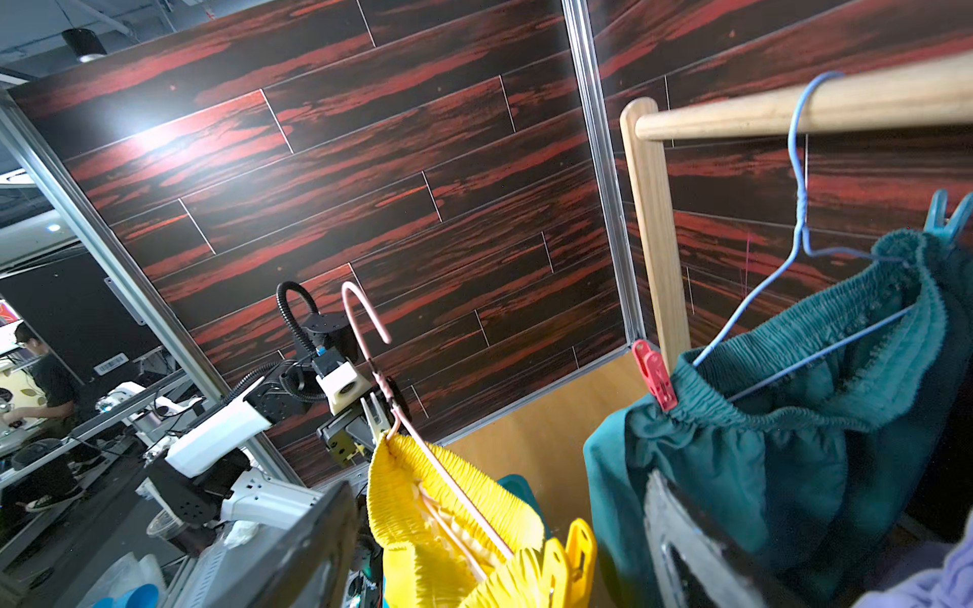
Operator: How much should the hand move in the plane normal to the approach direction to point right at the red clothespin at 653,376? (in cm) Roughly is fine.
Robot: right 12 cm / down 7 cm
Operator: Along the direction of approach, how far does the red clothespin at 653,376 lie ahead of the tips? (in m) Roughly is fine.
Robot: 0.15 m
